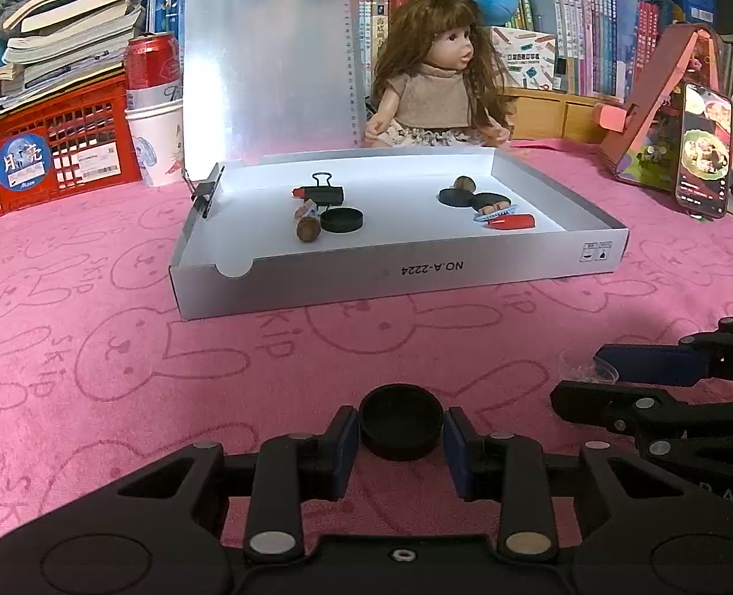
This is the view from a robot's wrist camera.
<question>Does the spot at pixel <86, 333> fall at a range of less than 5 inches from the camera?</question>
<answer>nope</answer>
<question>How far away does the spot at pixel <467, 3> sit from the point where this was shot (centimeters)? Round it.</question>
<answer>Roughly 43 centimeters from the viewpoint.</answer>
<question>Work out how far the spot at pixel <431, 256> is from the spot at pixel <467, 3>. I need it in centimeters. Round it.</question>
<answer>The distance is about 39 centimeters.</answer>
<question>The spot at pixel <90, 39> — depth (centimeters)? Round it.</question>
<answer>38 centimeters.</answer>
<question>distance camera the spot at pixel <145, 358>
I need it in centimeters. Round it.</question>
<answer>Roughly 21 centimeters.</answer>
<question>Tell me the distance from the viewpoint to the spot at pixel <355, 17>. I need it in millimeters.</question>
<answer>It's roughly 477 millimeters from the lens.</answer>
